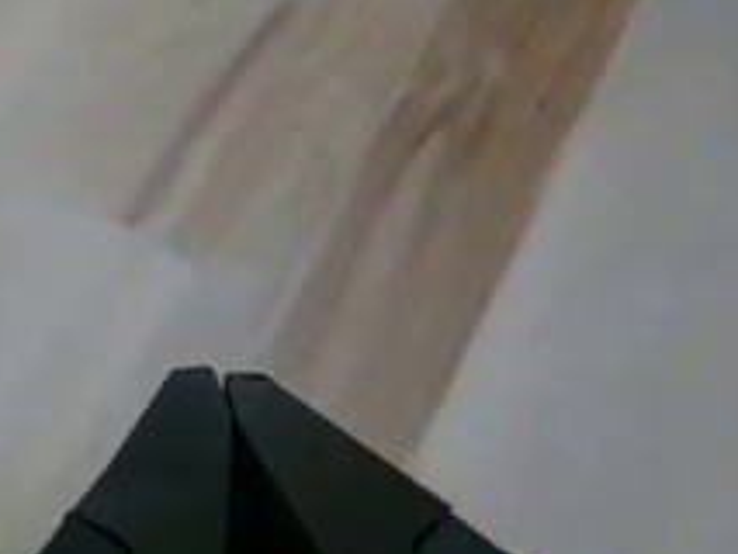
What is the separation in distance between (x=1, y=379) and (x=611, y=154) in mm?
124

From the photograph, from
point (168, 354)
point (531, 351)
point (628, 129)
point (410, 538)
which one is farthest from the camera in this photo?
point (628, 129)

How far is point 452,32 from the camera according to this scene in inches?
8.92

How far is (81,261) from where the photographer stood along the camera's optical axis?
0.576 ft

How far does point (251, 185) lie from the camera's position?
0.194 metres

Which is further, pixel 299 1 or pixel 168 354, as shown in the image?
pixel 299 1

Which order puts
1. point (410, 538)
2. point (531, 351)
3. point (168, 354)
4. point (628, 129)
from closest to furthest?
point (410, 538) < point (168, 354) < point (531, 351) < point (628, 129)

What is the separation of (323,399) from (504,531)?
33 millimetres

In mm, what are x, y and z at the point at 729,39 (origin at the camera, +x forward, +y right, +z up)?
(251, 73, 50)

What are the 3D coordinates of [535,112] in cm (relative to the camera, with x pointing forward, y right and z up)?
(22.4, 3.0, 3.1)

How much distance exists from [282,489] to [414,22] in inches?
6.27

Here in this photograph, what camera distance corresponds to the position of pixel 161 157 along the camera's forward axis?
0.190 meters

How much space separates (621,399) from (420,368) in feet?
0.114

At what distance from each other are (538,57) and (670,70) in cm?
2.9

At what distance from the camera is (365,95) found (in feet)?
0.694

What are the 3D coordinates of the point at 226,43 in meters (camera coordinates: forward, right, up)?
(0.206, -0.026, 0.043)

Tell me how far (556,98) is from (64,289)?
0.106 meters

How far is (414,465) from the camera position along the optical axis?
0.590 ft

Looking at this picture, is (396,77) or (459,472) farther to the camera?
(396,77)

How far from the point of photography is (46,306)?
0.170m

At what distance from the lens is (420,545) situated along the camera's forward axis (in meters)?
0.073

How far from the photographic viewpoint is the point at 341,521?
0.247 ft

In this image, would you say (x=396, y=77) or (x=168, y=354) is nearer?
(x=168, y=354)
